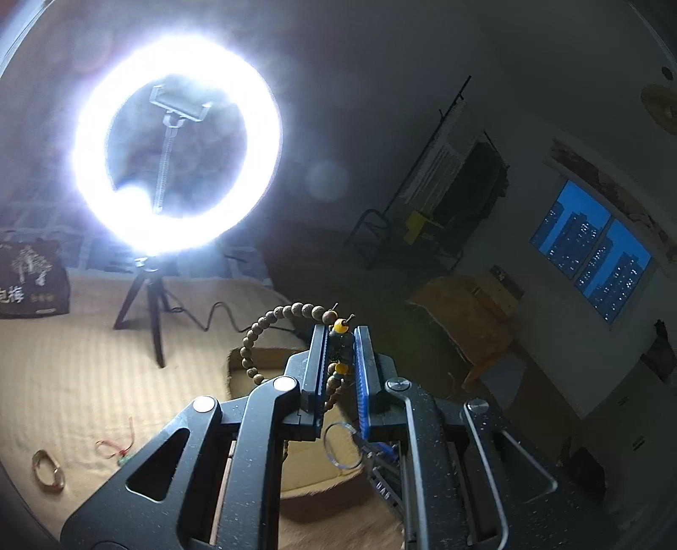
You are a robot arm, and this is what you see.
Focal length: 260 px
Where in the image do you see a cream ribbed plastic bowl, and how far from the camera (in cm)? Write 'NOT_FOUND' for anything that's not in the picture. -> NOT_FOUND
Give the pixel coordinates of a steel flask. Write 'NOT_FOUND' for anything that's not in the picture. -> NOT_FOUND
What's the distance between the surface at column 172, row 299 and the surface at column 349, row 225? Roughly is fine. Tell me briefly. -> Straight line: 185 centimetres.
Give the pixel coordinates of a yellow bead. Write 'NOT_FOUND' for anything that's not in the picture. -> column 340, row 326
Tell me the distance from the viewpoint to the surface at column 383, row 281. Roughly is fine. Answer in a sentence. -> It's roughly 189 centimetres from the lens.
